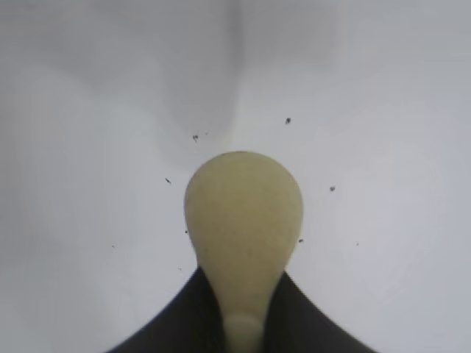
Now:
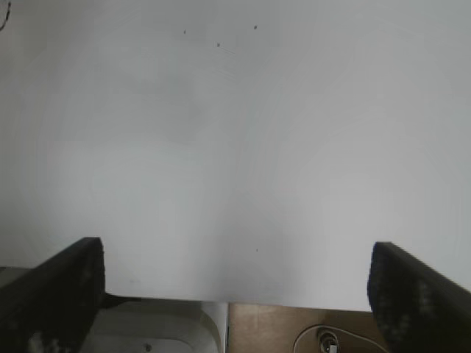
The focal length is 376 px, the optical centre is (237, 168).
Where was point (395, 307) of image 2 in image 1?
on the gripper
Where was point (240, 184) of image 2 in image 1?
out of view
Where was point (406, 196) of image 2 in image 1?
out of view
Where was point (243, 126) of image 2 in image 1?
out of view
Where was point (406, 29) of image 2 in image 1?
out of view
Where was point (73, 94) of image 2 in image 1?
out of view
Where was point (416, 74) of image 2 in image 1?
out of view
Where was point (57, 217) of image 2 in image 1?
out of view
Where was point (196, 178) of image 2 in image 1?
out of view
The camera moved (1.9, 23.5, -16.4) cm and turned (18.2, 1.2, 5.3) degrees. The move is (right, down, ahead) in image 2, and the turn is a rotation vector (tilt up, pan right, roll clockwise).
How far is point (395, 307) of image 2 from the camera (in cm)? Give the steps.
Same point in image 1: it moves with the camera, so can't triangulate
Depth by eye ≈ 10.6 cm
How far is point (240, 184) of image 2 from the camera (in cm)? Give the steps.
Same point in image 1: out of view, so can't triangulate
Depth by eye ≈ 35.4 cm
